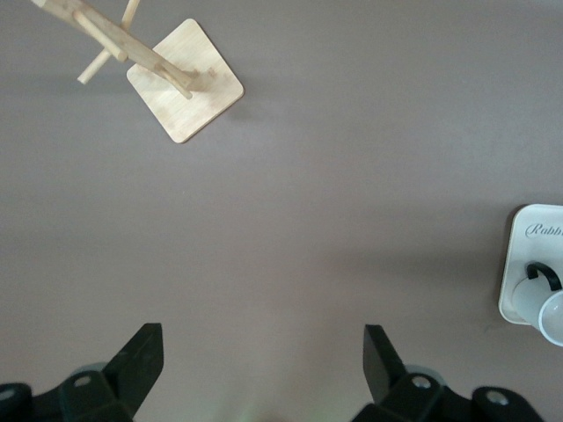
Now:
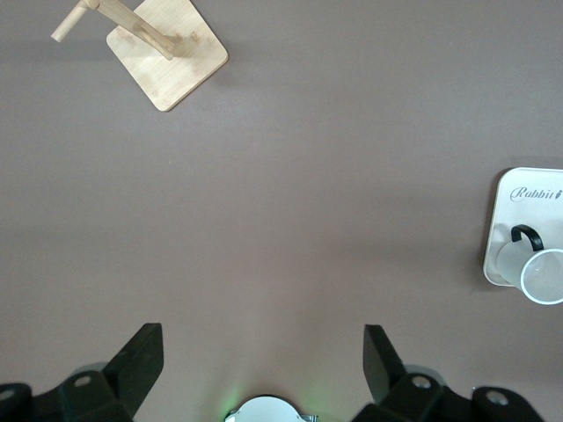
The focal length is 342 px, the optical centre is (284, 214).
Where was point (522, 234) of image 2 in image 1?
[538, 271]
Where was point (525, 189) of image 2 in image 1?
[541, 226]
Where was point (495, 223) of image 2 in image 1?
[510, 259]
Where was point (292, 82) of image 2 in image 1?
[306, 116]
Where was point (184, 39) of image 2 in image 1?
[201, 74]
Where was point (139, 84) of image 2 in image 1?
[156, 117]
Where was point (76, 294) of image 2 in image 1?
[85, 320]
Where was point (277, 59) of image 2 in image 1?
[292, 94]
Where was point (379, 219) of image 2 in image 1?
[392, 253]
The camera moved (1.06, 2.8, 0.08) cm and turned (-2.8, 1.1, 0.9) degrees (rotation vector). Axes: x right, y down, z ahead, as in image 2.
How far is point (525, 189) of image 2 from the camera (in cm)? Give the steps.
In image 1: (541, 226)
Lens distortion: small
Without the rotation = (541, 226) rotated by (2.8, -1.1, -0.9) degrees = (531, 205)
Shift in y = 205 - 189 = 16 px
Pixels from centre = 205 - 214 = -9 px
Depth = (focal length × move down - pixels from centre × move ahead) / shift = (342 × 2.8 - (-9) × 0.08) / 16 = (957.6 - (-0.72)) / 16 = 958.32 / 16 = 59.9 cm
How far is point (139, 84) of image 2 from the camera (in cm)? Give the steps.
In image 1: (156, 117)
Lens distortion: small
Without the rotation = (156, 117) rotated by (2.8, -1.1, -0.9) degrees = (145, 100)
Shift in y = 100 - 84 = 16 px
Pixels from centre = 100 - 214 = -114 px
Depth = (focal length × move down - pixels from centre × move ahead) / shift = (342 × 2.8 - (-114) × 0.08) / 16 = (957.6 - (-9.12)) / 16 = 966.72 / 16 = 60.4 cm
